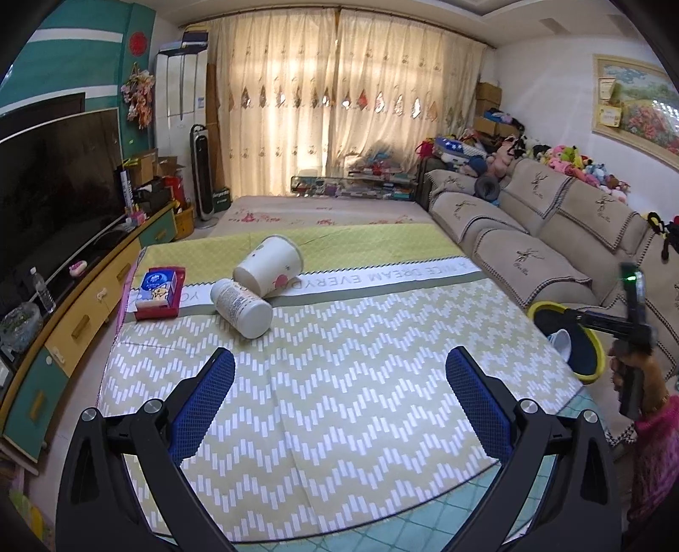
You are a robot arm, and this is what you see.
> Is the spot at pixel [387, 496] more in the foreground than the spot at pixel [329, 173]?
yes
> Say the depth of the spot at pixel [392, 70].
6.7 feet
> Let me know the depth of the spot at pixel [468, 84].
6.7 feet
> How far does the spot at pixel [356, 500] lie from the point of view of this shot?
0.5 feet
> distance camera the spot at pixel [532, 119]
5.2 feet
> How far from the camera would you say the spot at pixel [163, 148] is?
5.8 feet
